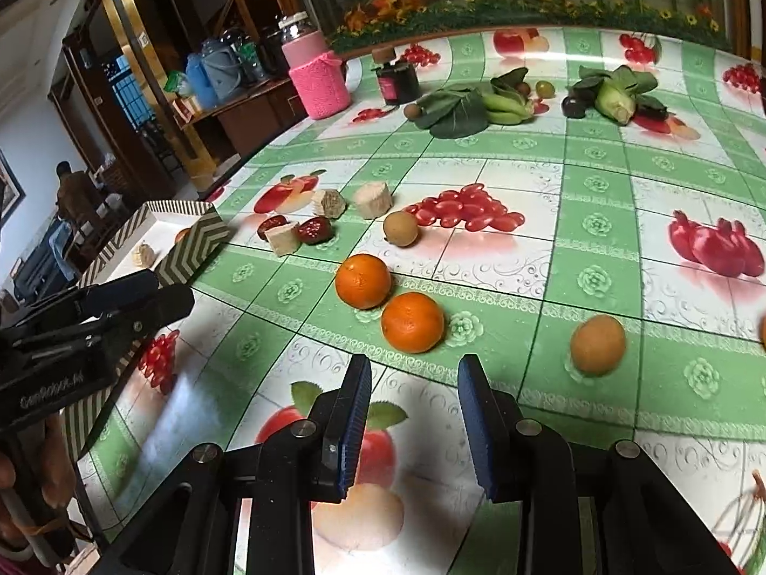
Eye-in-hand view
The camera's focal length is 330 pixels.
(1) Under the convention that brightness falls off with distance from the lens in a depth image, which object shows up more brightly, the orange near (413, 322) or the dark jar near (398, 81)?
Solution: the orange
(2) If someone at the camera is told to take the leftmost of the two, which do they pick, the small brown round fruit near (599, 344) or the dark jar near (398, 81)?
Solution: the dark jar
(3) If the arms must not cross, with one working from the image's left and the other from its right, which object goes to the left arm, the orange near (413, 322) or the small brown round fruit near (599, 344)?
Solution: the orange
(4) Held up at the same distance, which would hide a smaller area of the wall behind it, the pink holder near (320, 86) or the orange near (413, 322)?
Solution: the orange
